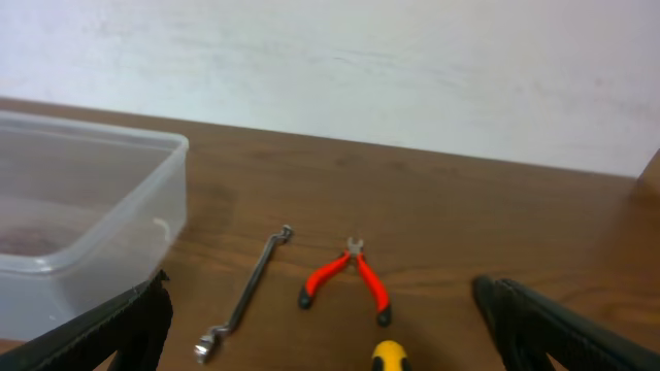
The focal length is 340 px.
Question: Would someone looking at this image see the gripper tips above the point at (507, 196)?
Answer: No.

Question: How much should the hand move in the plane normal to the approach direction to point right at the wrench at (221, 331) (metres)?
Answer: To center the wrench at (221, 331) on the tool axis, the gripper moves 0.084 metres to the left and 0.144 metres down.

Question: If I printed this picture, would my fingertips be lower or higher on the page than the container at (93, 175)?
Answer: The fingertips are lower in the picture.

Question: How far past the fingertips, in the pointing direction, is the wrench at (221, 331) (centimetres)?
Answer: Looks like 11.9 centimetres.

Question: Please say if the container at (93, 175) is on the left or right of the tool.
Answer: From what I can see, left.

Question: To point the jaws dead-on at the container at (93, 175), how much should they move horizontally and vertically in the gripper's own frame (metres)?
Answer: Shift 0.254 metres to the left and 0.070 metres down.

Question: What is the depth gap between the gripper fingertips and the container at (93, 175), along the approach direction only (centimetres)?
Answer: 25.6 centimetres from the fingertips.

